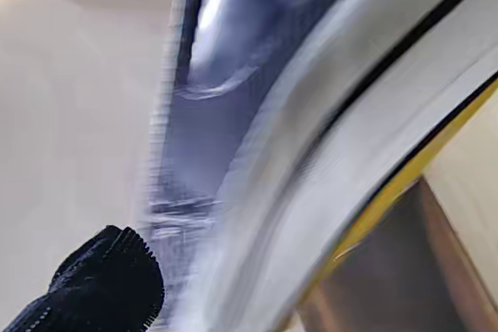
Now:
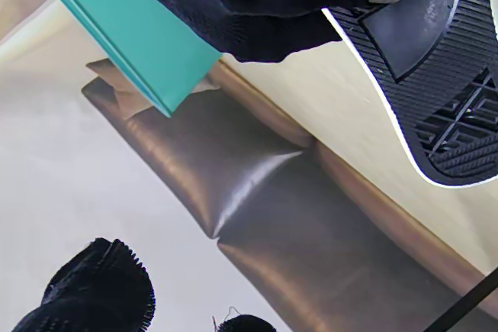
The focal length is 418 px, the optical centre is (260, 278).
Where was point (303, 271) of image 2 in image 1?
[350, 305]
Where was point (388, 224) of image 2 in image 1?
[460, 296]
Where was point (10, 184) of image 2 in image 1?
[92, 89]
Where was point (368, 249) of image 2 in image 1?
[428, 312]
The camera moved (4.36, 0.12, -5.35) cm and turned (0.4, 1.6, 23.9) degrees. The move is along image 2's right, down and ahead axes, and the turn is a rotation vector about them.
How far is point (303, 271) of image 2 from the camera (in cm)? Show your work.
Match in image 1: (350, 305)
Lens distortion: small
With the camera's turn undone = (350, 305) rotated by (-0.4, -1.6, -23.9) degrees = (342, 272)
Parallax in x = 342 - 303 = 39 px
Pixels from centre = 342 - 260 = 82 px
Depth = (focal length * move right - pixels from centre * move ahead) / parallax = (418 * 4.36 - 82 * (-5.35)) / 39 = (1822.48 - (-438.7)) / 39 = 2261.18 / 39 = 58.0 cm
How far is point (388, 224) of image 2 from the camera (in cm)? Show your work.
Match in image 1: (460, 296)
Lens distortion: small
With the camera's turn undone = (460, 296) rotated by (-0.4, -1.6, -23.9) degrees = (437, 219)
Parallax in x = 437 - 388 = 49 px
Pixels from centre = 437 - 260 = 177 px
Depth = (focal length * move right - pixels from centre * move ahead) / parallax = (418 * 4.36 - 177 * (-5.35)) / 49 = (1822.48 - (-946.95)) / 49 = 2769.43 / 49 = 56.5 cm
